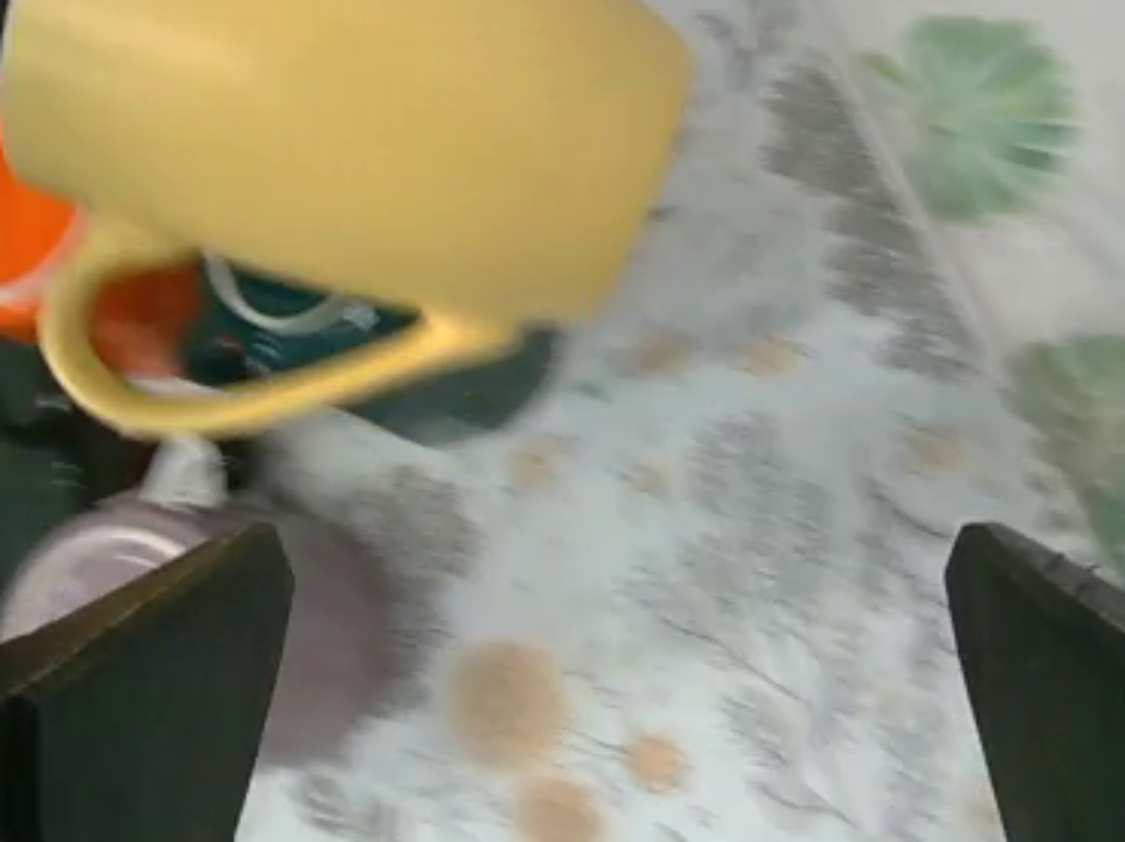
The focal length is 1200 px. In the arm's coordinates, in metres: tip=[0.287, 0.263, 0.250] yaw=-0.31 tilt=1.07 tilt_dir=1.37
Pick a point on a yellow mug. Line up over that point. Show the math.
Yellow mug: at (329, 71)
Where the gripper would land: (780, 602)
Gap right in the picture ≈ -0.045 m
Gap up in the picture ≈ 0.075 m
Picture right, in the arm's axes = (cos(yaw), sin(yaw)) = (cos(-0.31), sin(-0.31)) = (0.952, -0.305)
Picture up, in the arm's axes = (-sin(yaw), cos(yaw)) = (0.305, 0.952)
Move = gap right × picture right + gap up × picture up = -0.045 × (0.952, -0.305) + 0.075 × (0.305, 0.952) = (-0.020, 0.085) m
New position = tip + move = (0.287, 0.263) + (-0.020, 0.085) = (0.267, 0.348) m
Length of the move = √((-0.020)² + 0.085²) = 0.087 m
Lined up before the move (within 0.02 m)? 0.087 ≥ 0.02, so no
